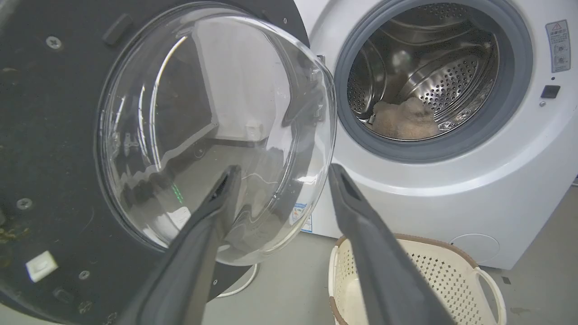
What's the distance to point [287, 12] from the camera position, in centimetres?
31cm
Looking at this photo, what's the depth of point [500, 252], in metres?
0.52m
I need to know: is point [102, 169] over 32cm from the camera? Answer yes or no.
no
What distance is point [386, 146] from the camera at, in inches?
21in
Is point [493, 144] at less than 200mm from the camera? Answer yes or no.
no
